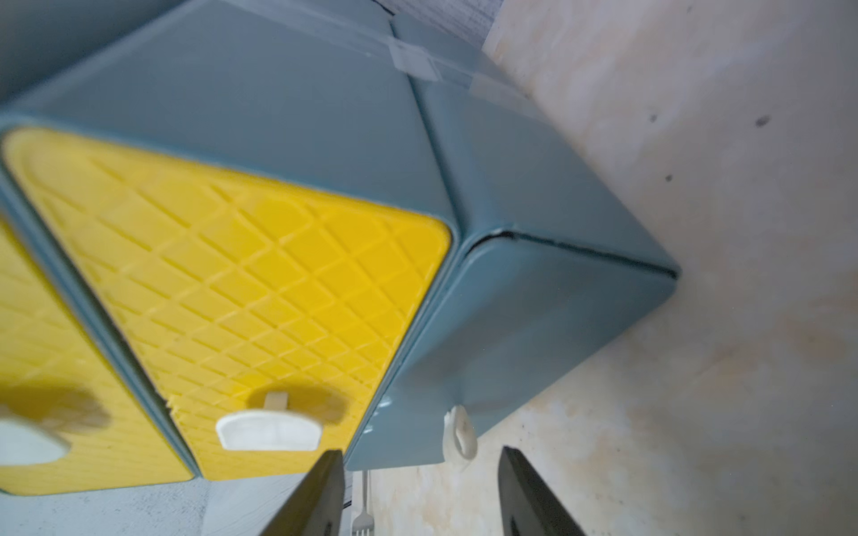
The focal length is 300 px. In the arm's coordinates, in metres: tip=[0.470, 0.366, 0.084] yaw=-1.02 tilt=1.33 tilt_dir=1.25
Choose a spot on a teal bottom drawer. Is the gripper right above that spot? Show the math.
Teal bottom drawer: at (534, 334)
Spot straight below the gripper: (585, 449)
Gap right in the image ≈ 0.021 m (measured in the arm's xy plane; from this camera angle, the point appears left of the landing spot)
Gap up in the image ≈ 0.035 m
Image right, in the arm's axes = (cos(yaw), sin(yaw)) = (cos(-1.02), sin(-1.02)) = (0.523, -0.852)
Image up, in the arm's axes = (-sin(yaw), cos(yaw)) = (0.852, 0.523)
Move = gap right · image right + gap up · image up = 0.021 · (0.523, -0.852) + 0.035 · (0.852, 0.523) = (0.041, 0.000) m
Goal = tip + move = (0.470, 0.366) + (0.041, 0.000) = (0.511, 0.366) m
Distance to move = √(0.041² + 0.000²) = 0.041 m
Lined up (within 0.02 m)? 0.041 ≥ 0.02, so no
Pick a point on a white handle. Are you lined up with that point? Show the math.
White handle: at (459, 433)
Spot straight below the gripper: (585, 449)
Gap right in the image ≈ -0.021 m
Gap up in the image ≈ 0.005 m
Image right, in the arm's axes = (cos(yaw), sin(yaw)) = (cos(-1.02), sin(-1.02)) = (0.523, -0.852)
Image up, in the arm's axes = (-sin(yaw), cos(yaw)) = (0.852, 0.523)
Move = gap right · image right + gap up · image up = -0.021 · (0.523, -0.852) + 0.005 · (0.852, 0.523) = (-0.007, 0.021) m
Goal = tip + move = (0.470, 0.366) + (-0.007, 0.021) = (0.463, 0.387) m
Distance to move = √((-0.007)² + 0.021²) = 0.022 m
Lined up (within 0.02 m)? 0.022 ≥ 0.02, so no
